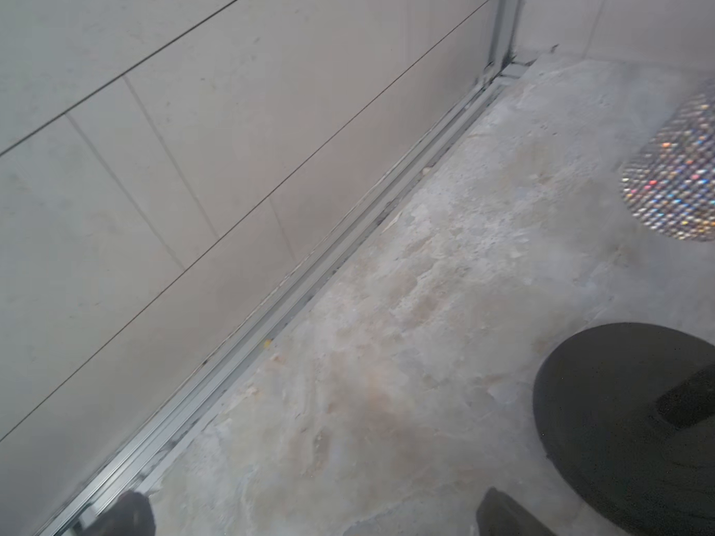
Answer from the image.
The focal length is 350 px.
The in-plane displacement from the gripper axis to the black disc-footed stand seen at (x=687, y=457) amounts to 18.1 cm to the right and 5.0 cm down.
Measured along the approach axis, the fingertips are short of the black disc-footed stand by 5.8 cm.
